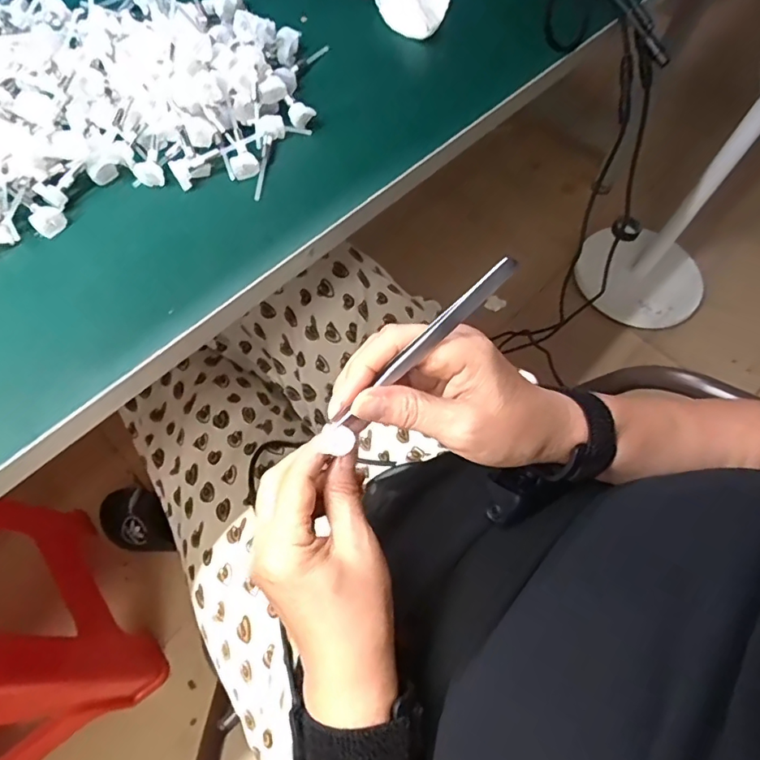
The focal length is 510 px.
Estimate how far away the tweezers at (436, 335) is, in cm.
26.0
